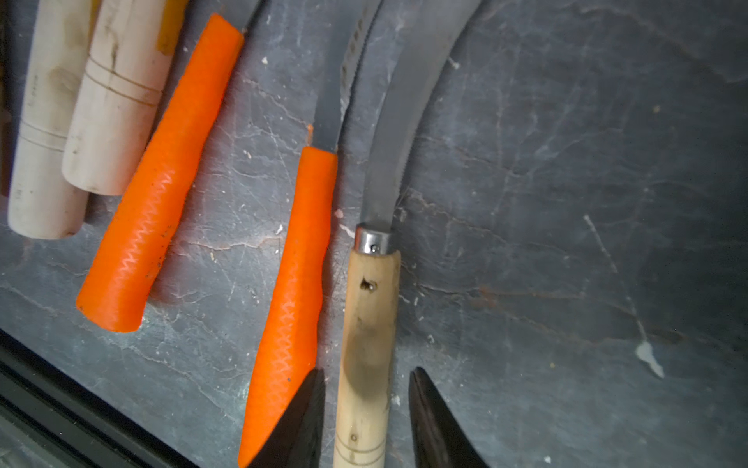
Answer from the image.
How far off is the wooden-handled sickle at (370, 292) from the fingertips in each gripper direction?
0.0 centimetres right, 2.6 centimetres up, 1.6 centimetres forward
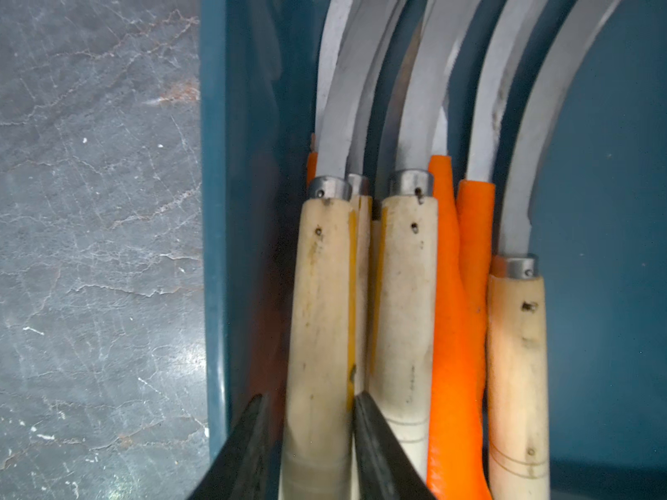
How far off is the pale wood handle at (321, 303) from the fingertips in each gripper direction?
0.2 centimetres right, 3.4 centimetres up, 1.0 centimetres forward
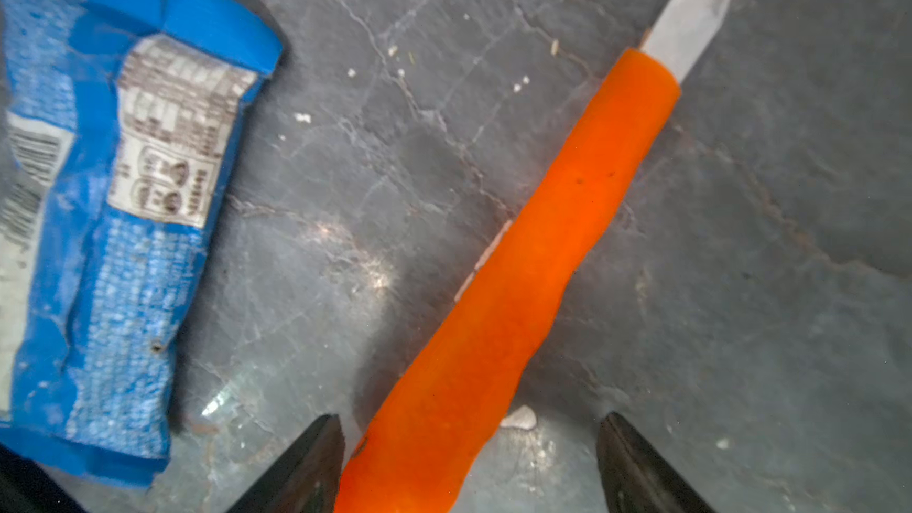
How far off is the blue snack packet at (114, 201) from the fingertips in each gripper direction?
8.4 centimetres left, 5.7 centimetres up, 1.3 centimetres forward
